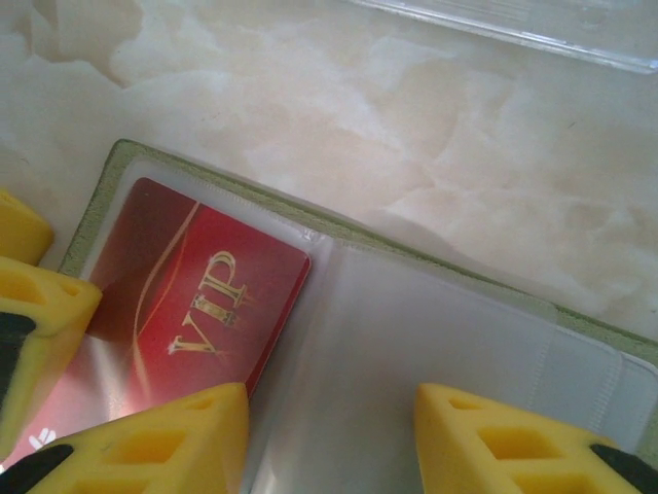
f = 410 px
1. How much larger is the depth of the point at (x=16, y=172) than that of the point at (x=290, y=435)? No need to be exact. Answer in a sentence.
With the point at (x=290, y=435) set to zero depth, the point at (x=16, y=172) sits at 24mm.
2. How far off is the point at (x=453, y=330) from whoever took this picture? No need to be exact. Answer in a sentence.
From the viewpoint of this photo, the point at (x=453, y=330) is 101mm away.
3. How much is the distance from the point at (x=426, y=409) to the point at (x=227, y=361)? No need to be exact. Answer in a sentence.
The real-world distance between the point at (x=426, y=409) and the point at (x=227, y=361) is approximately 48mm.
